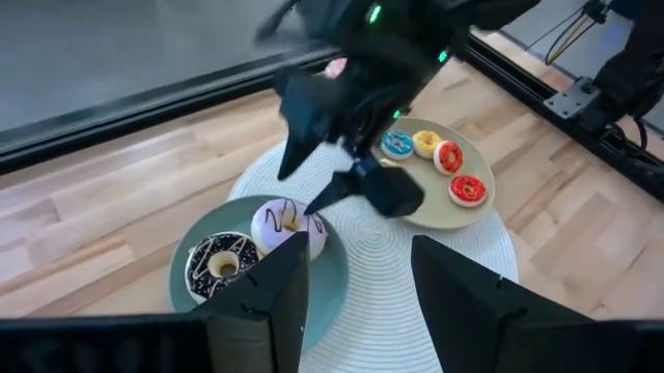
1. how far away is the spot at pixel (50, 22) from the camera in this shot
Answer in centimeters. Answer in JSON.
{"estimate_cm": 134.0}
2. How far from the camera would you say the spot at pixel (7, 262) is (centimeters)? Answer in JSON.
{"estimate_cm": 33.1}
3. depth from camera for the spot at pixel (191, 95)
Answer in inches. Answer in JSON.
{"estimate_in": 19.3}
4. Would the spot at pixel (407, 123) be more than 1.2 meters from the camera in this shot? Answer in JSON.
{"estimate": false}
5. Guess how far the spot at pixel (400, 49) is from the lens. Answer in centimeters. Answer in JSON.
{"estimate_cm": 23.1}
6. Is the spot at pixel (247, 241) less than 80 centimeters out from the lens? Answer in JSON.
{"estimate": true}
